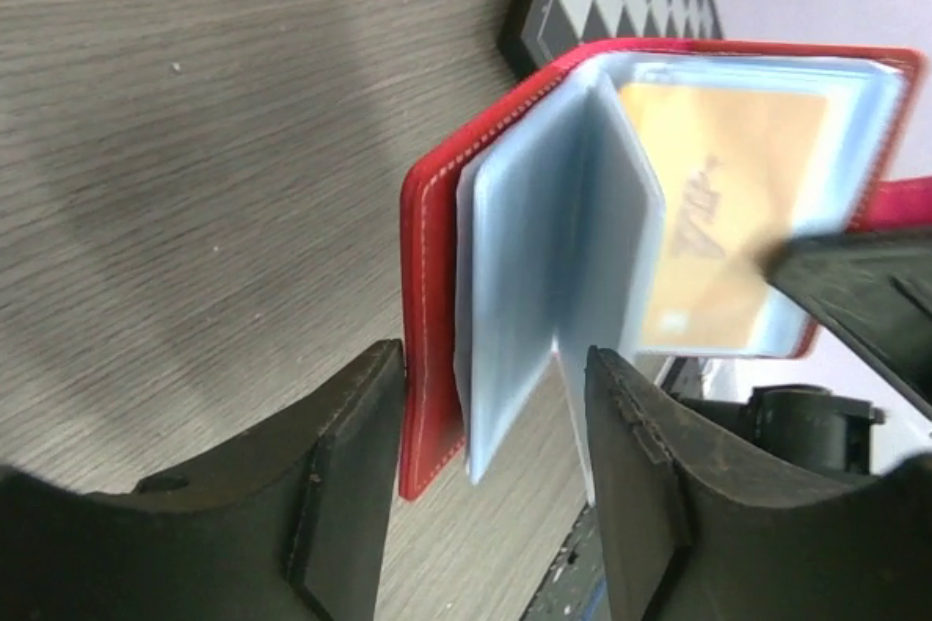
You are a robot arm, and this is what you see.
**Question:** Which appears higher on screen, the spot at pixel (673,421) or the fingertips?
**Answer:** The fingertips.

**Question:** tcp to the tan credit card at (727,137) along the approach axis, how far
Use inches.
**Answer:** Around 2 inches.

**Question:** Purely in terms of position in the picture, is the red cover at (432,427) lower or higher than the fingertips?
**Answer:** Lower.

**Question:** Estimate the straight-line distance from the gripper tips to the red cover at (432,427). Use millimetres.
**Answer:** Around 20 millimetres.

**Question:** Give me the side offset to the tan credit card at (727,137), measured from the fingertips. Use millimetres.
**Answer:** Right 60 millimetres.

